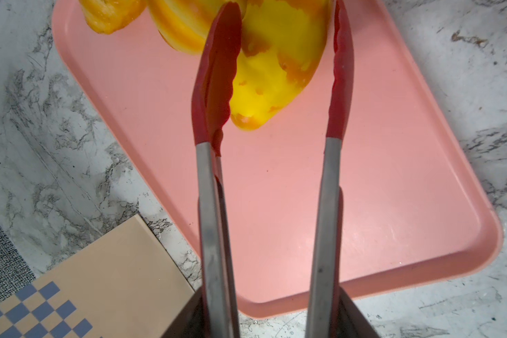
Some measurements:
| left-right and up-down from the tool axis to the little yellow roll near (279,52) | right by 7 mm; up by 84 mm |
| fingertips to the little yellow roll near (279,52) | 121 mm |
